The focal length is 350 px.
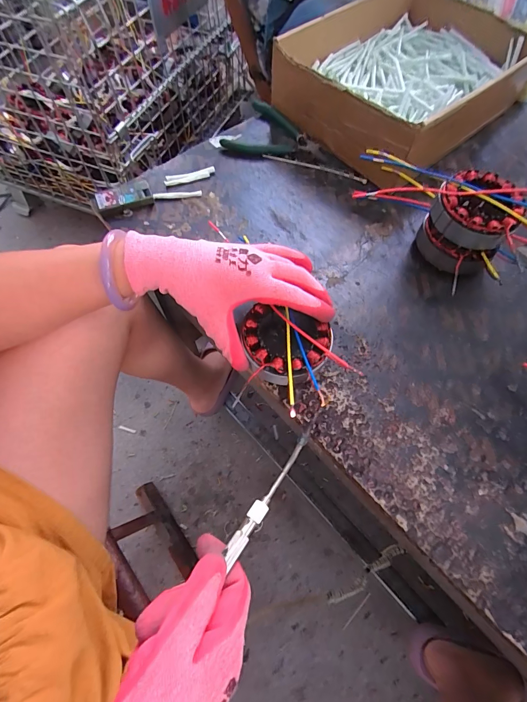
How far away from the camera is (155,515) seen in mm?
756

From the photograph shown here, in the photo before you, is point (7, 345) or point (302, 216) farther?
point (302, 216)

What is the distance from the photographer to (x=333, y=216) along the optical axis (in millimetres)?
445

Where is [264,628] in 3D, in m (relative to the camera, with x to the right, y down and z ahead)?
(0.003, 0.556, 0.694)

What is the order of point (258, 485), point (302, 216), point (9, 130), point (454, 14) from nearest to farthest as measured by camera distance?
point (302, 216) → point (454, 14) → point (258, 485) → point (9, 130)

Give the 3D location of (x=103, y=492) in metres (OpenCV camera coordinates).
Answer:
(-0.190, 0.168, 0.411)

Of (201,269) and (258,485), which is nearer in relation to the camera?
(201,269)

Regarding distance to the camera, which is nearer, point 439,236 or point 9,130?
point 439,236

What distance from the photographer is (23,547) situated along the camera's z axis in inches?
11.73

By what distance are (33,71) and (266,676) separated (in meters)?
1.65

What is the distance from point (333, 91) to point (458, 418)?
406mm

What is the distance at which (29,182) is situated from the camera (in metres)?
1.07

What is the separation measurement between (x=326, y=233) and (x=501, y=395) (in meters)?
0.26

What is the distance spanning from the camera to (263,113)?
513 mm

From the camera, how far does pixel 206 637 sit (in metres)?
0.21

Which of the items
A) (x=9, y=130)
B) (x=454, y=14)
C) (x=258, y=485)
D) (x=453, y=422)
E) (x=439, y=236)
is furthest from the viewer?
(x=9, y=130)

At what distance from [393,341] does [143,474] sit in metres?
0.70

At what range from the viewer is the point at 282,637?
690 mm

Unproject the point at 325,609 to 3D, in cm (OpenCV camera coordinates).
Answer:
(12.9, 53.9, 72.3)

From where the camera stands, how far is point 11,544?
0.30m

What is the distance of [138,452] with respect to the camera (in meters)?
0.86

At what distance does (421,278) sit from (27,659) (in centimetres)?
49.8

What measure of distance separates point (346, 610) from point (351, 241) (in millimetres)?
738
